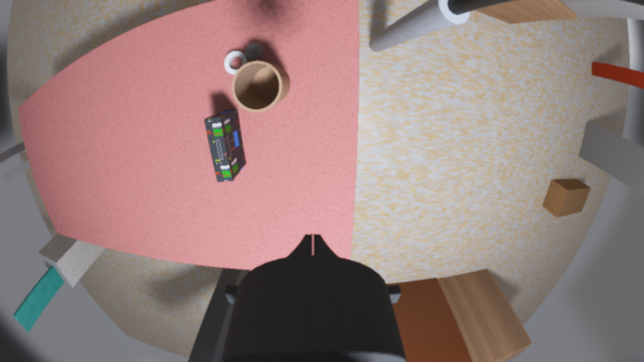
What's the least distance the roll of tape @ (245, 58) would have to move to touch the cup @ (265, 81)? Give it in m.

0.02 meters.

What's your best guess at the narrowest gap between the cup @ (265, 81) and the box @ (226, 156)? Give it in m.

0.05 meters.

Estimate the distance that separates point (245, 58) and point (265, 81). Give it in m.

0.07 meters.

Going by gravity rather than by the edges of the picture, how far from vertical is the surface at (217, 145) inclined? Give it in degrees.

90 deg.

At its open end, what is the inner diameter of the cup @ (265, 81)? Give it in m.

0.08 meters.

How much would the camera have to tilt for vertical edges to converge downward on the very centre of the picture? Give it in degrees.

25 deg.

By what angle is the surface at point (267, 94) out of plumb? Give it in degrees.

90 deg.

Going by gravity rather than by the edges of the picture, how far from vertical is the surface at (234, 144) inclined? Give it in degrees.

0 deg.

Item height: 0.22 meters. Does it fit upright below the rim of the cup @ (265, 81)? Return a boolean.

False

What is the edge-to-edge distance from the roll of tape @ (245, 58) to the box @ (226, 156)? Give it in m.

0.08 meters.

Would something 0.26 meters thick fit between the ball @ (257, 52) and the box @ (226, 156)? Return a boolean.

False

